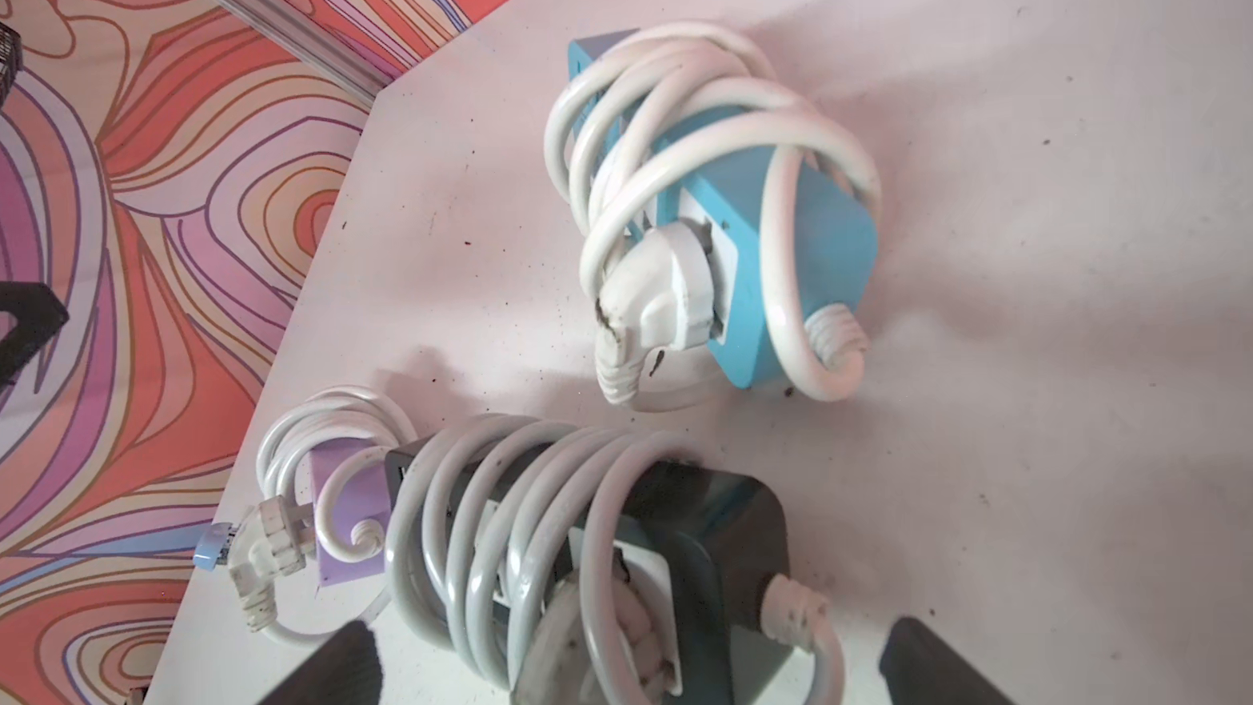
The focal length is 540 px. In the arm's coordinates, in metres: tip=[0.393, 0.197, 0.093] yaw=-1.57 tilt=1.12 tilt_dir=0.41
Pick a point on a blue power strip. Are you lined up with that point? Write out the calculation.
Blue power strip: at (715, 199)
Spot straight below the gripper: (730, 654)
Offset right in the picture ≈ 0.018 m (measured in the arm's xy plane; from this camera angle, the point appears left of the landing spot)
Offset up in the picture ≈ 0.097 m
Picture right, in the arm's axes = (cos(yaw), sin(yaw)) = (cos(-1.57), sin(-1.57)) = (0.001, -1.000)
Picture up, in the arm's axes = (-sin(yaw), cos(yaw)) = (1.000, 0.001)
Move = offset right * picture right + offset up * picture up = 0.018 * (0.001, -1.000) + 0.097 * (1.000, 0.001) = (0.097, -0.018) m
Goal = tip + move = (0.393, 0.197) + (0.097, -0.018) = (0.490, 0.179) m
Length of the move = sqrt(0.097^2 + (-0.018)^2) = 0.099 m
Lined up (within 0.02 m)? 0.099 >= 0.02, so no
